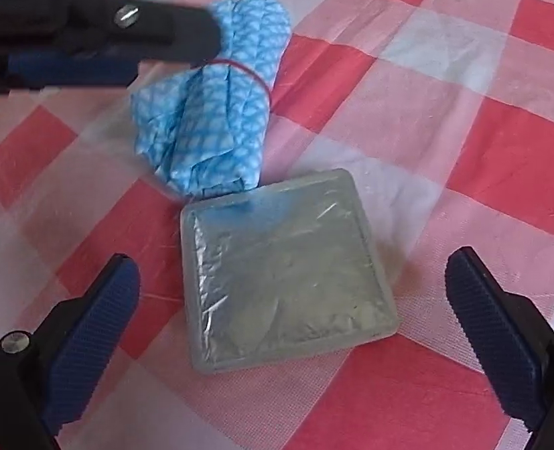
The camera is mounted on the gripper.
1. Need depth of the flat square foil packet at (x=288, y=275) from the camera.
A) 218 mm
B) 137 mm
B) 137 mm
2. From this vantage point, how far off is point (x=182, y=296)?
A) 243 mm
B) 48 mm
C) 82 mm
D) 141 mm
D) 141 mm
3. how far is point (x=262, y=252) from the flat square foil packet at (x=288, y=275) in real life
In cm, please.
1.2 cm
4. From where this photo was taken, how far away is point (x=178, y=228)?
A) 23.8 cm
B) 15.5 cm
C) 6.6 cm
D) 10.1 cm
B) 15.5 cm
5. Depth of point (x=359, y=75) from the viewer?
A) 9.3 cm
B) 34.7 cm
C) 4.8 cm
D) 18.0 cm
D) 18.0 cm
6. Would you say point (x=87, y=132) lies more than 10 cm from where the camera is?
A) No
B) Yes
B) Yes
